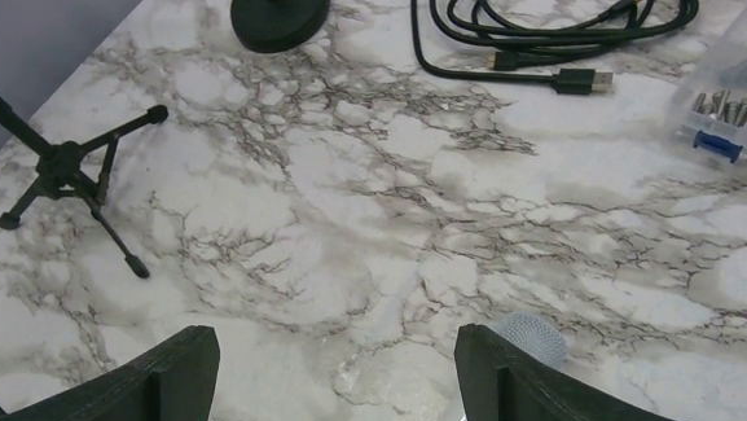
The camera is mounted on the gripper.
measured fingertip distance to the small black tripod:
38.8 cm
